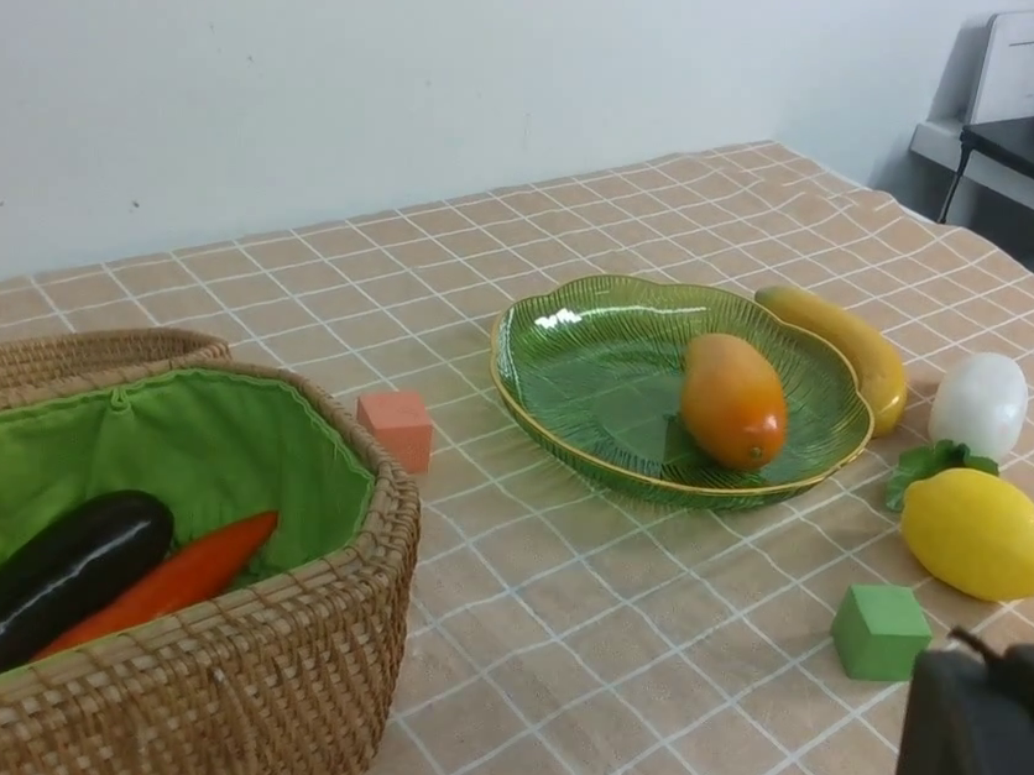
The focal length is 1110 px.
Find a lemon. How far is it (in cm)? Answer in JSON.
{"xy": [974, 528], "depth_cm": 63.6}
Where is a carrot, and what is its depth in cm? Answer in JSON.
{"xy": [199, 571], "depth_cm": 50.6}
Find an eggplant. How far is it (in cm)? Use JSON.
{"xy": [100, 546], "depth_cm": 49.6}
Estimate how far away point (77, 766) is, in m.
0.356
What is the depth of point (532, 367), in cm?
78.5
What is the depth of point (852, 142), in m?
1.400
